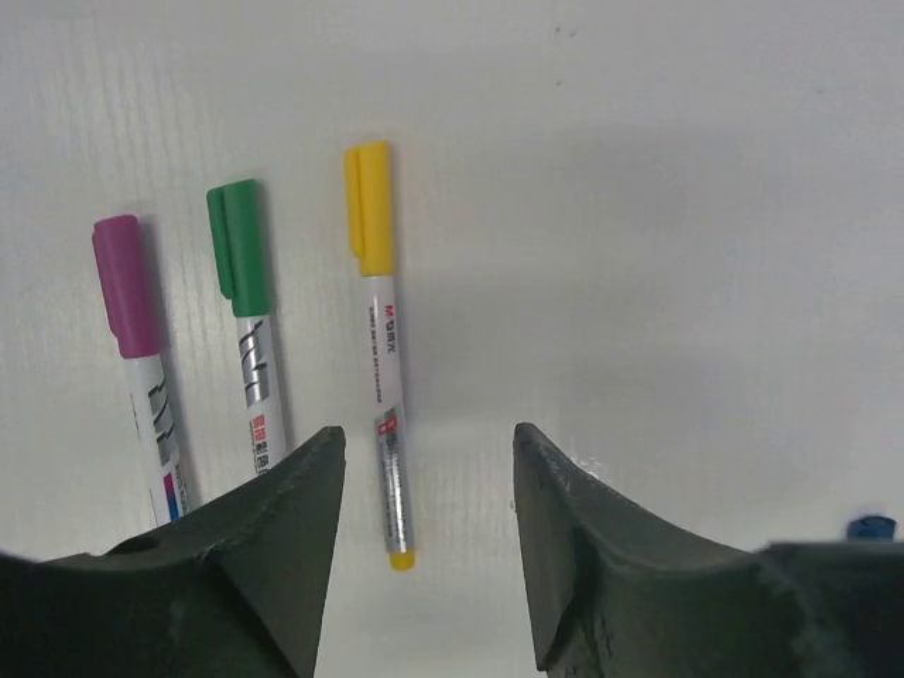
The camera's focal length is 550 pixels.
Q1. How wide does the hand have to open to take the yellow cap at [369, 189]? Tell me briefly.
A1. Somewhere near 0.5 in.

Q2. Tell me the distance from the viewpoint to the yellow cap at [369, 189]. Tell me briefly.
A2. Around 6.5 in.

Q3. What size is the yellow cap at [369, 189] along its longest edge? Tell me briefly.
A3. That's around 1.5 in.

